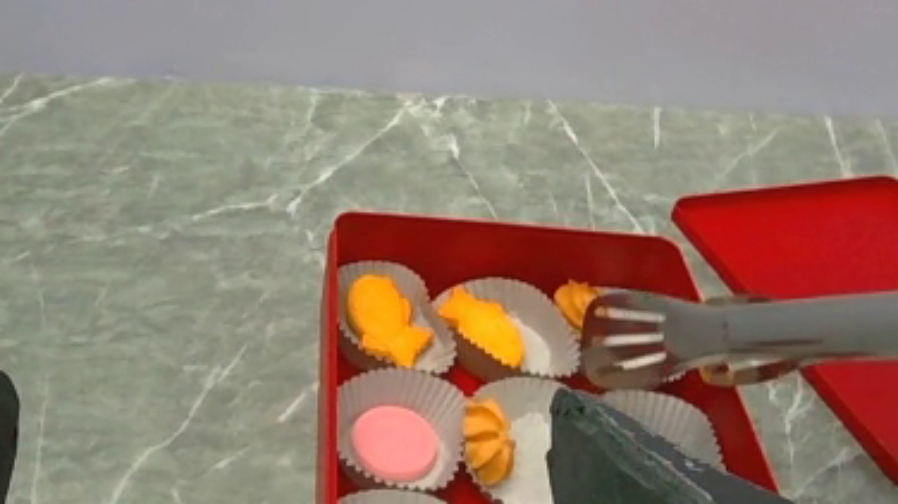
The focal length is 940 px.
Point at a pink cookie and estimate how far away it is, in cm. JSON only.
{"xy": [397, 445], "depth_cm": 47.6}
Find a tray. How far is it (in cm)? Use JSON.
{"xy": [858, 235], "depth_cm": 65.4}
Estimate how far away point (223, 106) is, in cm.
70.9
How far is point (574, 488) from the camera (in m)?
0.14
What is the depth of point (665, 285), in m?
0.54
